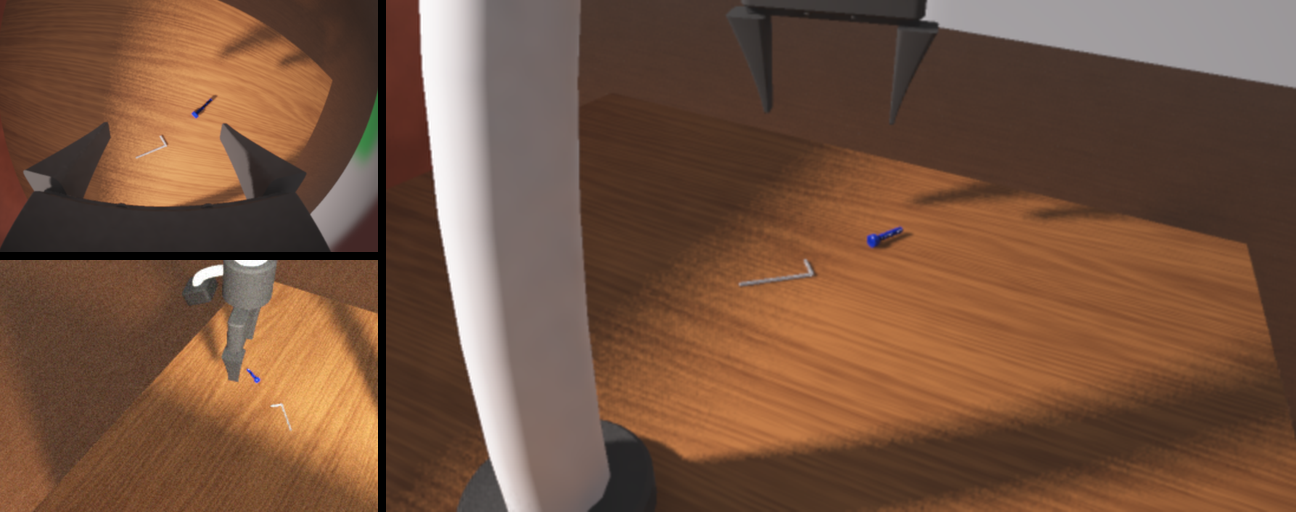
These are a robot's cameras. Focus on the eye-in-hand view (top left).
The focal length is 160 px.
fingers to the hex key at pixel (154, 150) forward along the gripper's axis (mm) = 99
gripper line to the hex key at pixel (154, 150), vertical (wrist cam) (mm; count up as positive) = -91
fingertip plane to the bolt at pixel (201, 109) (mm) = 97
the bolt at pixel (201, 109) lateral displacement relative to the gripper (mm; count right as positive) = 53
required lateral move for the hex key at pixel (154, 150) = left
